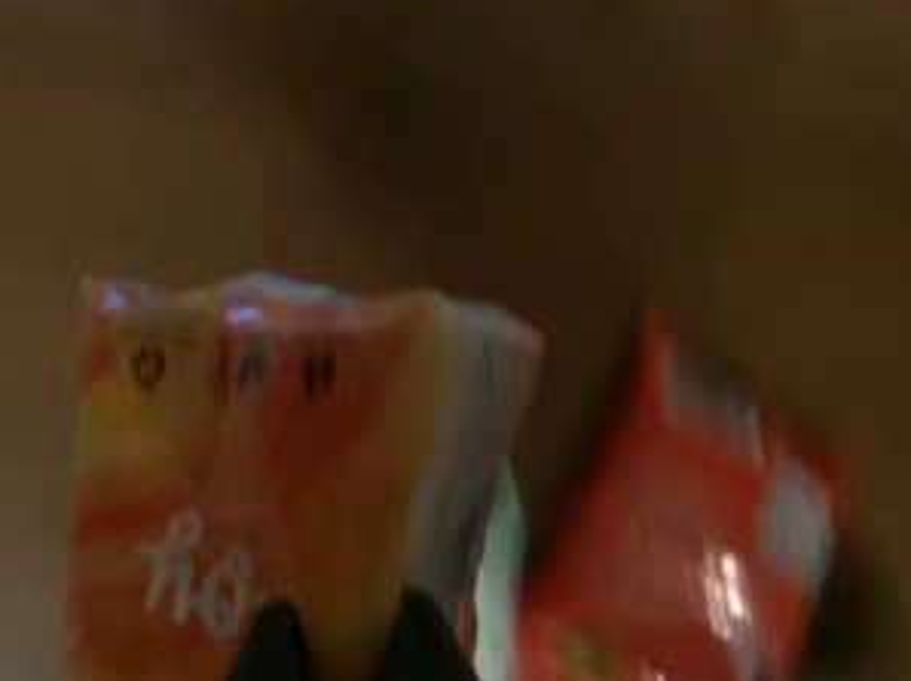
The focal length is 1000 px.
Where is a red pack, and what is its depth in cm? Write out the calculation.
Position in the image: (674, 584)
Endpoints: (557, 536), (803, 644)
Apparent size = sqrt((803 - 557)**2 + (644 - 536)**2) = 269 px
Real size ~ 10.3 cm
Distance from the camera = focal length * real size / apparent size = 1000 * 10.3 / 269 = 38.3 cm
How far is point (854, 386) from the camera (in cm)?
43.6
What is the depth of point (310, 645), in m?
0.088
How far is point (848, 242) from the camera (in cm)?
44.2
